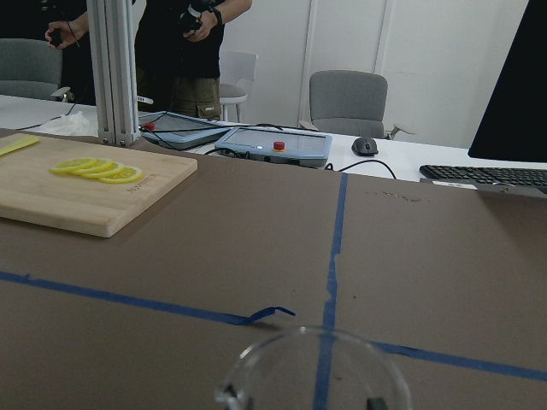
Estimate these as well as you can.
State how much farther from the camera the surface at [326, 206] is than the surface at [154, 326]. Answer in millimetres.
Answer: 232
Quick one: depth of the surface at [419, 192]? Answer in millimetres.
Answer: 612
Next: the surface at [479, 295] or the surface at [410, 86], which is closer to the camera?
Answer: surface at [479, 295]
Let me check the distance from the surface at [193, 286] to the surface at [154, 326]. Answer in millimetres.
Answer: 58
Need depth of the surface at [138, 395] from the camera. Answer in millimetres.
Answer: 251
